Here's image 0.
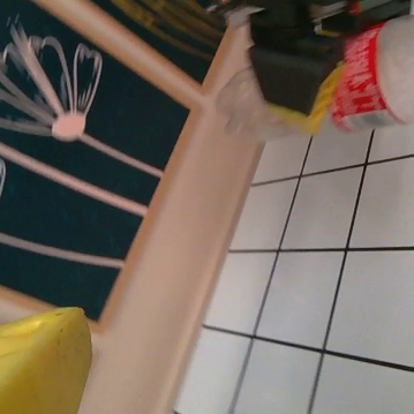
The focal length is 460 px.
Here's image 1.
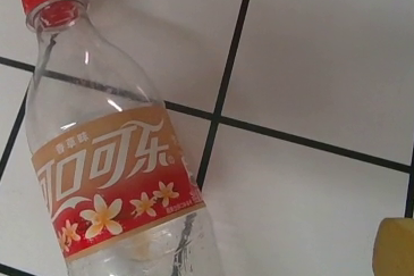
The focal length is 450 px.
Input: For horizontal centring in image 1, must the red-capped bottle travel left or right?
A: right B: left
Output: A
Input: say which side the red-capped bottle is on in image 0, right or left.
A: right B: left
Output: A
